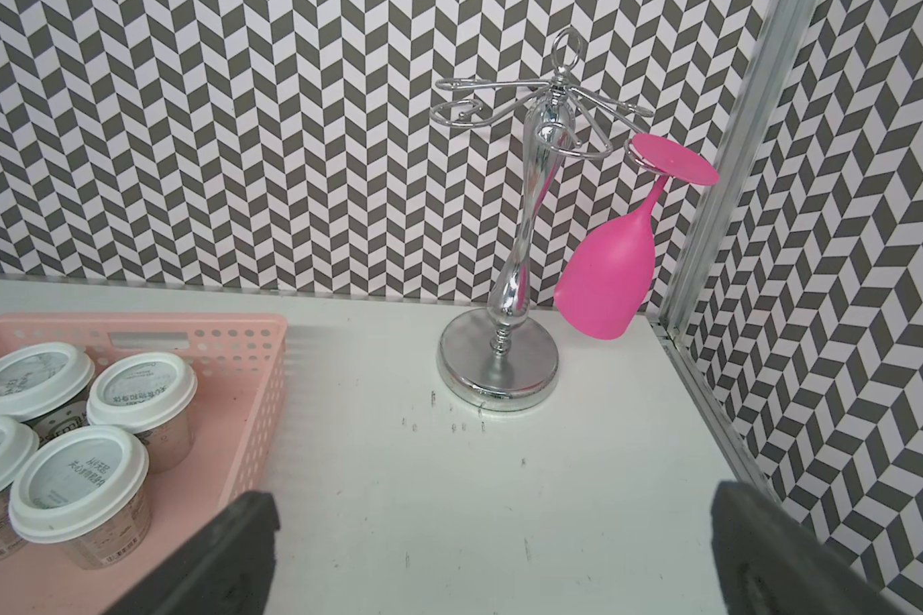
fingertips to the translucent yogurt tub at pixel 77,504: 33 cm
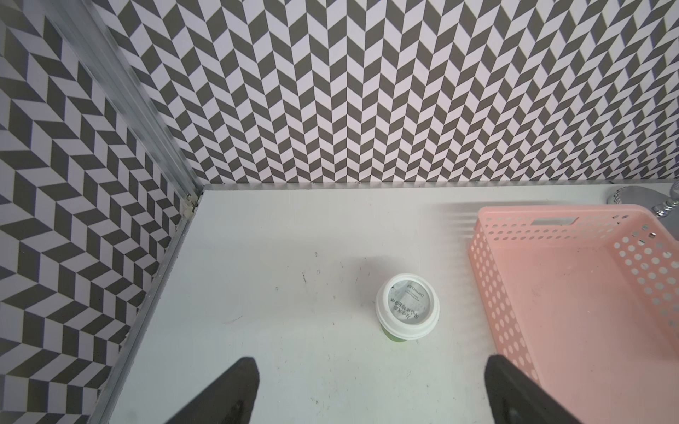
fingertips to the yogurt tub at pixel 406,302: 20 cm
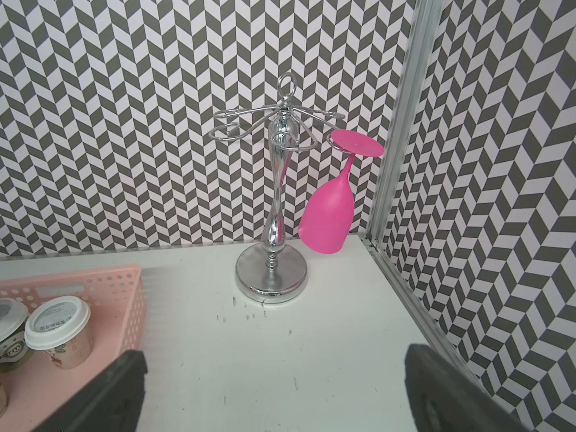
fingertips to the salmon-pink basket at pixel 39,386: 44 cm
